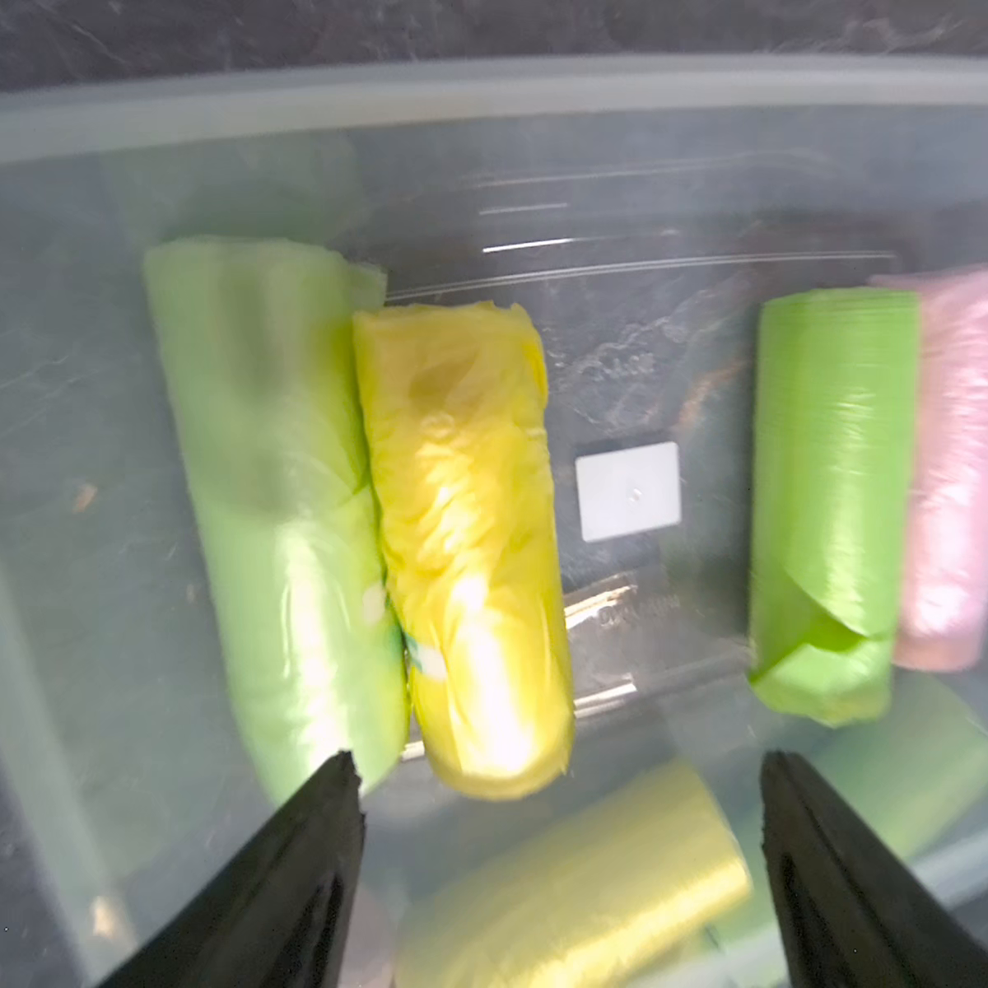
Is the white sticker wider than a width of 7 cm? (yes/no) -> no
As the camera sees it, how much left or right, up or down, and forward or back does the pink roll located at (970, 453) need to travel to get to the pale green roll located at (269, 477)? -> left by 21.1 cm, down by 0.8 cm and back by 6.4 cm
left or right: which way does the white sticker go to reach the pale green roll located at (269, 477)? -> left
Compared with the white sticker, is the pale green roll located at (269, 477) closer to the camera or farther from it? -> closer
